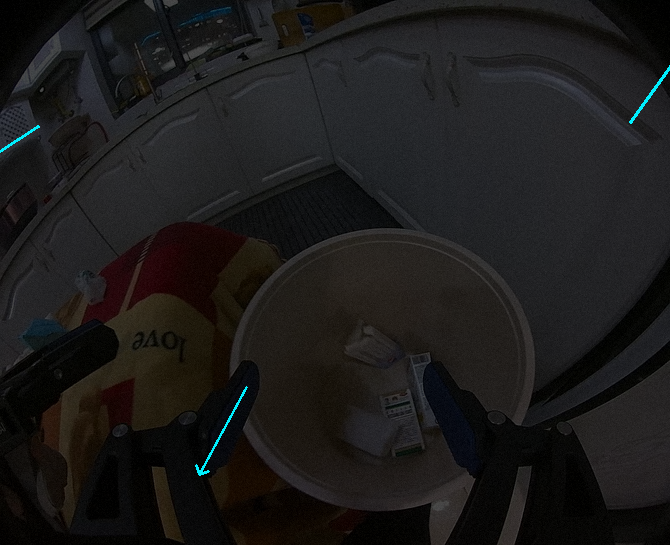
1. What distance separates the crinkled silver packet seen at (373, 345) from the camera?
35.2 centimeters
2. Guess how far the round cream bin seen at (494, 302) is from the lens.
21.6 centimeters
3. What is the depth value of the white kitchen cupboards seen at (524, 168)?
27.3 centimeters
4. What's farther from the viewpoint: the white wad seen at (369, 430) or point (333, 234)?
point (333, 234)
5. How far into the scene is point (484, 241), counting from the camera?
46.4 centimeters
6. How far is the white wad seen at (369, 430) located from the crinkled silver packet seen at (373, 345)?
13.1 centimeters
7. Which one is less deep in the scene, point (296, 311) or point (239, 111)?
point (296, 311)
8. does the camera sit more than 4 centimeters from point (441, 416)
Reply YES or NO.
YES
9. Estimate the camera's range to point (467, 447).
6.5 centimeters
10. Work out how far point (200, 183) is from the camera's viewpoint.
108.2 centimeters
